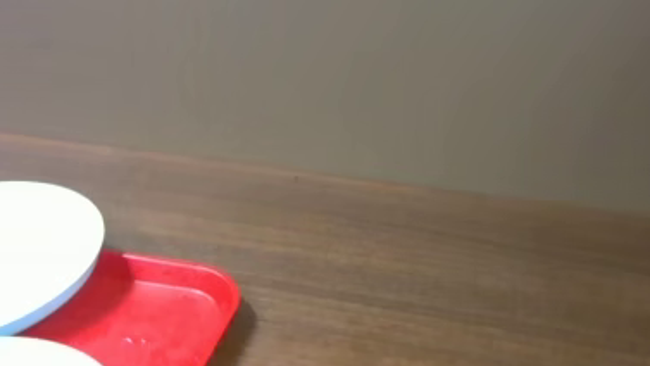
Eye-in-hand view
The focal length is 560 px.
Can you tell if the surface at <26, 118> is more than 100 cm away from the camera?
no
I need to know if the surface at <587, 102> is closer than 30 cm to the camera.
no
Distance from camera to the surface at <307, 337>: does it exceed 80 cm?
no
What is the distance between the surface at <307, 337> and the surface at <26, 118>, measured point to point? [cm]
Approximately 49.2 cm.
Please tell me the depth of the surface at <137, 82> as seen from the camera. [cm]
It's about 64.2 cm away.
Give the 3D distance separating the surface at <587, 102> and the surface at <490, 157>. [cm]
Straight line: 11.1 cm.
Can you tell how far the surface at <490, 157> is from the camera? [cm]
That's 58.7 cm.
